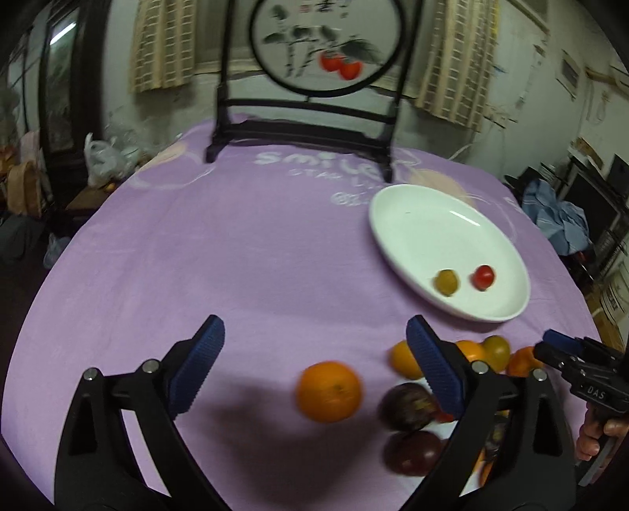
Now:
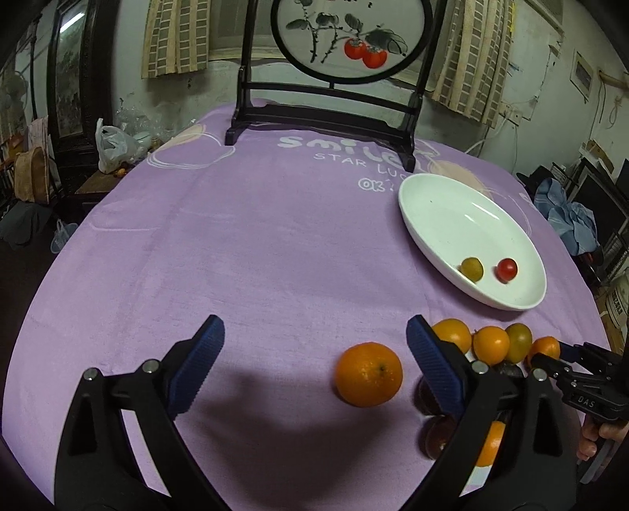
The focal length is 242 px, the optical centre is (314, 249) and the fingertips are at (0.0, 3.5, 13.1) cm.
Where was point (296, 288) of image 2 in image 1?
[261, 307]
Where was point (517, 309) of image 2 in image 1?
[495, 321]
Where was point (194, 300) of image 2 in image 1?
[168, 319]
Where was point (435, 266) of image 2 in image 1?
[405, 281]
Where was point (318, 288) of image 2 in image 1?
[283, 307]
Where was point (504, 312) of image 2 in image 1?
[481, 324]
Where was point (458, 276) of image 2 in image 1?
[429, 291]
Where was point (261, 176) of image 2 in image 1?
[236, 195]
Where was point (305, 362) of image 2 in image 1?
[268, 379]
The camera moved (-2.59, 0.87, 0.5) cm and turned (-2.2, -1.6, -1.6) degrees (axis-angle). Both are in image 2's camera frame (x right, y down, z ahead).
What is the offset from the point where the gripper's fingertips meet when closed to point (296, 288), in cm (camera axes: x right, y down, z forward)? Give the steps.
Match in image 1: (261, 307)
Lens distortion: small
Corrected for the turn = (261, 307) rotated by (2.2, 1.6, 1.6) degrees = (267, 296)
Shift in x = 267 - 296 = -29 px
Pixels from centre = 267 - 314 = -47 px
Depth = (focal length × move right - pixels from centre × move ahead) / shift = (242 × (-2.59) - (-47) × 0.5) / (-29) = (-626.78 - (-23.5)) / (-29) = -603.28 / (-29) = 20.8 cm
Right of the camera = (x - centre x) × depth / focal length = (296 - 314) × 20.8 / 242 = -1.5 cm
Down from the camera = (y - centre y) × depth / focal length = (288 - 249) × 20.8 / 242 = 3.4 cm
From the fingertips = (right, down, depth) - fingertips = (-1.5, 3.4, 20.8) - (0.0, 3.5, 13.1) = (-1.5, -0.1, 7.7) cm
Between the fingers? no
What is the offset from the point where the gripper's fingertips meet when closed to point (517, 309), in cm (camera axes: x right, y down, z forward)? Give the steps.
Match in image 1: (495, 321)
Lens distortion: too large to triangulate
Depth ≈ 17.6 cm
Right of the camera ≈ 20.8 cm
Down from the camera ≈ 6.2 cm
From the fingertips = (right, down, depth) - fingertips = (20.8, 6.2, 17.6) - (0.0, 3.5, 13.1) = (20.8, 2.7, 4.5) cm
Between the fingers? no
